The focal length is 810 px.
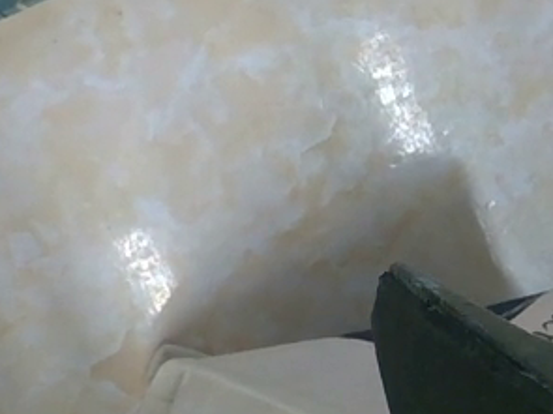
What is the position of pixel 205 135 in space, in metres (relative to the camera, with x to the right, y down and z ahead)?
(-0.036, -0.035, 0.399)

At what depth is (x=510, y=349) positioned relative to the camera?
0.109 meters

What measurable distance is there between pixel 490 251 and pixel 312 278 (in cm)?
9.4

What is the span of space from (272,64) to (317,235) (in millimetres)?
88

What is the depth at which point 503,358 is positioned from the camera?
106mm

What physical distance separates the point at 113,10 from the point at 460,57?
17.5cm

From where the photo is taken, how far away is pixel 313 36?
407 mm

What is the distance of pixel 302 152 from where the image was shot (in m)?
0.411

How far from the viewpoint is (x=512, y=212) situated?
441 millimetres

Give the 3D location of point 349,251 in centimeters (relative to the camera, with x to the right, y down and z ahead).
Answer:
(3.4, 2.2, 42.2)

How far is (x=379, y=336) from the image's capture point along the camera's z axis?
0.151 metres

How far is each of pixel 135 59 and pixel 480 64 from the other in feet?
0.571

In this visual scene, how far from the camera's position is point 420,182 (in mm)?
428

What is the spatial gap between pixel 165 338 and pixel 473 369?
30.6cm

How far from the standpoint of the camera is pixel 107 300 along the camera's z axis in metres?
0.395

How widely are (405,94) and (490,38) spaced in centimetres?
5.2

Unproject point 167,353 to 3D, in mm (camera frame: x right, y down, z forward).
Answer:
(-55, 72, 402)

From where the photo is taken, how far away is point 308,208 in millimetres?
415
